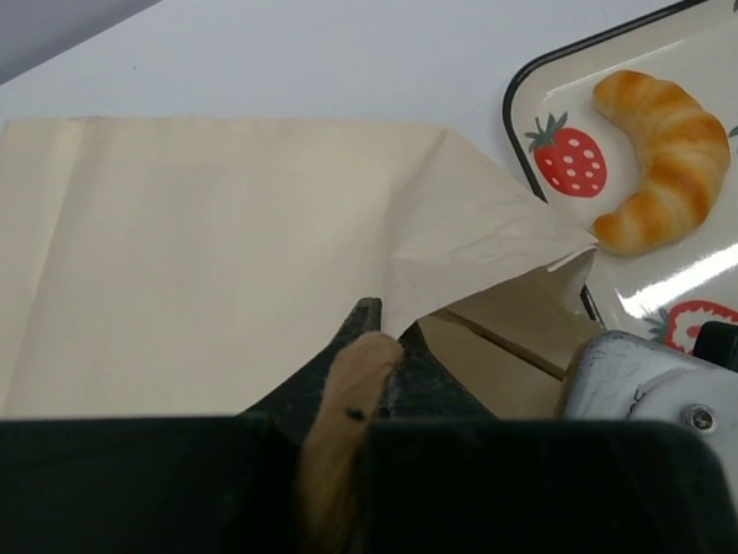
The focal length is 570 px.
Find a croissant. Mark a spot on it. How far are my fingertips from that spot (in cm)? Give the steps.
Where the fingertips would meet: pixel (385, 313), depth ≈ 14.9 cm
Croissant: pixel (680, 140), depth ≈ 32.1 cm
Forward = object depth − fingertip depth = 32.1 − 14.9 = 17.2 cm
Right of the fingertips ≈ 16.1 cm
Down from the fingertips ≈ -7.9 cm
Straight-line distance = √(forward² + right² + down²) = √(17.2² + 16.1² + (-7.9)²) = 24.8 cm
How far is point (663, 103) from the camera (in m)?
0.33
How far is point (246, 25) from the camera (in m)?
0.44
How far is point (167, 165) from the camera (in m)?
0.41
